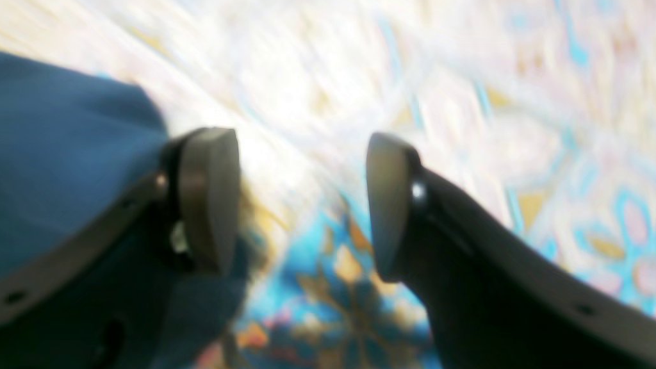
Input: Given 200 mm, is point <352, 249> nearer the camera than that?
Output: Yes
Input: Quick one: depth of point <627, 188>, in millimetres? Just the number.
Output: 161
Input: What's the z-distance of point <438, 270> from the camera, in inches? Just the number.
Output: 3.2
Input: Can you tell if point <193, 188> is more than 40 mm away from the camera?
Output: Yes
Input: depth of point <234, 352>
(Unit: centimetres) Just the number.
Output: 15.6
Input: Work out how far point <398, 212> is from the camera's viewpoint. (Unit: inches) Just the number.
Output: 3.5
